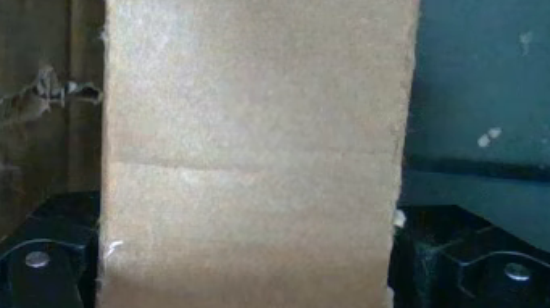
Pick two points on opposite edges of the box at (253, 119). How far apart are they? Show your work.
True size ≈ 5.2 cm
Opposite edges: (103, 115), (405, 125)
Apparent size = √((405 − 103)² + (125 − 115)²) = 302 px
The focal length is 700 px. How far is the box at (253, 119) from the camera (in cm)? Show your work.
Depth = focal length × true size ÷ apparent size = 700 × 5.2 ÷ 302 = 12.1 cm
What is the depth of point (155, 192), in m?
0.123
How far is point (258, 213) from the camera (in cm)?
12.3
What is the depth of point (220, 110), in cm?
12.0
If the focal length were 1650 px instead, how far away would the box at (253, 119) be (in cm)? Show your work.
Depth = focal length × true size ÷ apparent size = 1650 × 5.2 ÷ 302 = 28.4 cm
